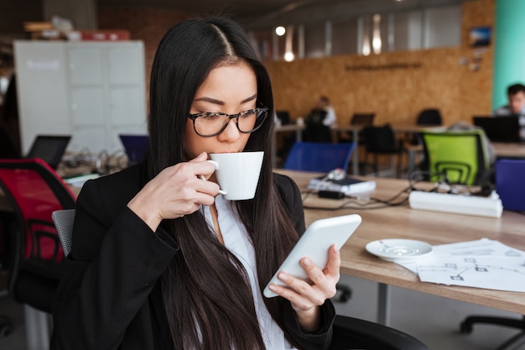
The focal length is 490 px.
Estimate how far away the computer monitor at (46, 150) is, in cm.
295.3
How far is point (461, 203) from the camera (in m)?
1.758
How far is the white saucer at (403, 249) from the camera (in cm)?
132.8
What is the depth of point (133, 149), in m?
3.314
